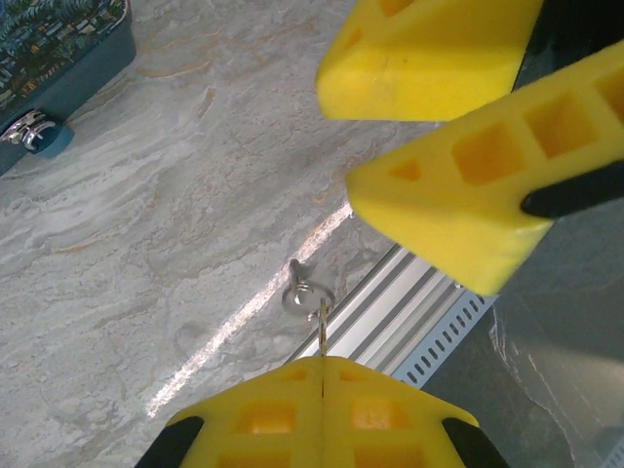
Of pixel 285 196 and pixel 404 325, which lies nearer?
pixel 285 196

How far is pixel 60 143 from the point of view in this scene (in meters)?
0.24

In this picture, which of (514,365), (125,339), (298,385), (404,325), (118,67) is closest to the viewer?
(298,385)

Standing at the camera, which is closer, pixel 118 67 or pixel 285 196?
pixel 118 67

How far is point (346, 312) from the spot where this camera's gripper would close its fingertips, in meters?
0.26

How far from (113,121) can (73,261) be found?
101 mm

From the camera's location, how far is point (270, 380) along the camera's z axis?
0.08m

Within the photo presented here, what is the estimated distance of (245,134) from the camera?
0.29m

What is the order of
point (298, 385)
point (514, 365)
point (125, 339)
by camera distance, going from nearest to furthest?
point (298, 385) < point (125, 339) < point (514, 365)

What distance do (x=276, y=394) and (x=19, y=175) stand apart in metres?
0.26

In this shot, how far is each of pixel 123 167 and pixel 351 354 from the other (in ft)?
0.80

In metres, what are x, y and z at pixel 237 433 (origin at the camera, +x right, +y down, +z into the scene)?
(-0.011, 0.032, 0.060)

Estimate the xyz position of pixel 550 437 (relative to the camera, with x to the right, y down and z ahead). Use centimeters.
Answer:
(30.0, 25.3, 47.2)

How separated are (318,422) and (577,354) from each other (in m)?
0.54

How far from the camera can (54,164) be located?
252 millimetres

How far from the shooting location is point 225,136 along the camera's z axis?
287mm

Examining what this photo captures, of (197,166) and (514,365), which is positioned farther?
(514,365)

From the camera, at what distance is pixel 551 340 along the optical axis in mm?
449

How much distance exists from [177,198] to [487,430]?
41.7 cm

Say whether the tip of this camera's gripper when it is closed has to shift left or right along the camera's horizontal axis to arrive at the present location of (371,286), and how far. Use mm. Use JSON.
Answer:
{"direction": "right", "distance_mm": 55}

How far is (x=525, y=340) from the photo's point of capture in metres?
0.43

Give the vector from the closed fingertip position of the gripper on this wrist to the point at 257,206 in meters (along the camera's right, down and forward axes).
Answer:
(-0.043, -0.057, 0.210)

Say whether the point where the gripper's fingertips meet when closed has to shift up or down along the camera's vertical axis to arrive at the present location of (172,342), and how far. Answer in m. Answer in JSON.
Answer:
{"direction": "down", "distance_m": 0.049}

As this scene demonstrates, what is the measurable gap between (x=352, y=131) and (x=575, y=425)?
1.587 feet

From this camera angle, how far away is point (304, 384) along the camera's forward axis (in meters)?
0.08

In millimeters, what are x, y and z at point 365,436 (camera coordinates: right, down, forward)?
(9, 31, 59)

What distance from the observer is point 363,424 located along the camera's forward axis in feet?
0.24
